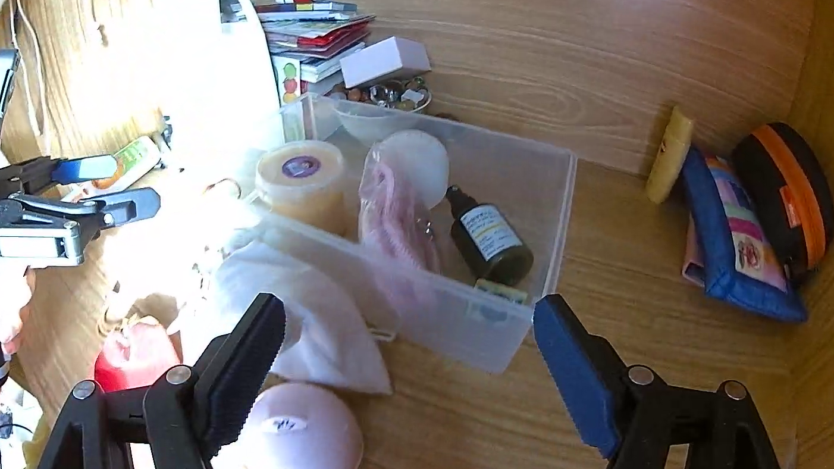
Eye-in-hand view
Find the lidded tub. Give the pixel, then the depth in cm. x=301, y=184, 24.3 centimetres
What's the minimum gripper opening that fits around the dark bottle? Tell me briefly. Side to side, the width of the dark bottle is about 4.1 centimetres.
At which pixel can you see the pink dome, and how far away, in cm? x=301, y=440, 13.2 centimetres
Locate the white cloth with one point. x=319, y=321
